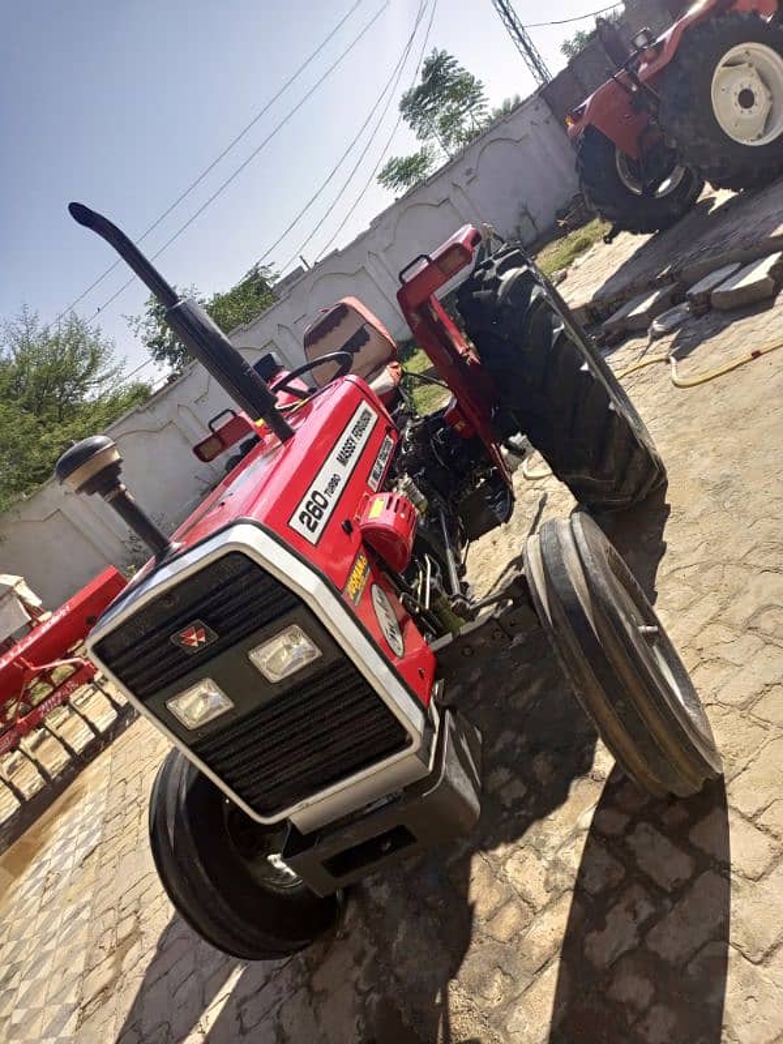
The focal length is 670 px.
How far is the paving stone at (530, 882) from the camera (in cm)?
205.5
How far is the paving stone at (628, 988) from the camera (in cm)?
159.8
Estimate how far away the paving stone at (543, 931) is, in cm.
186.4
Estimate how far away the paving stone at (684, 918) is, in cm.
162.2
